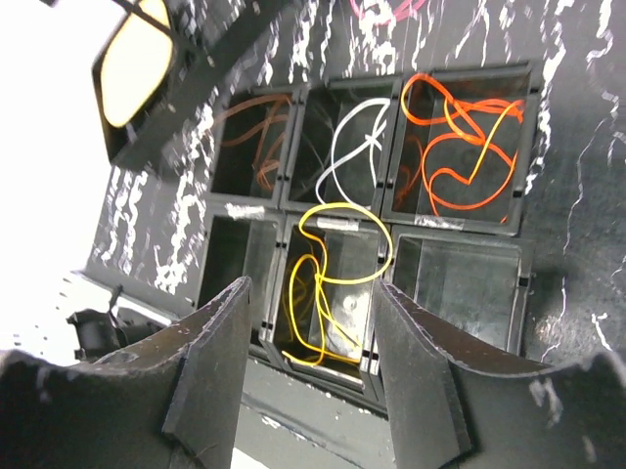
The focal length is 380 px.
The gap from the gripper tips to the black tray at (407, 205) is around 278 mm.
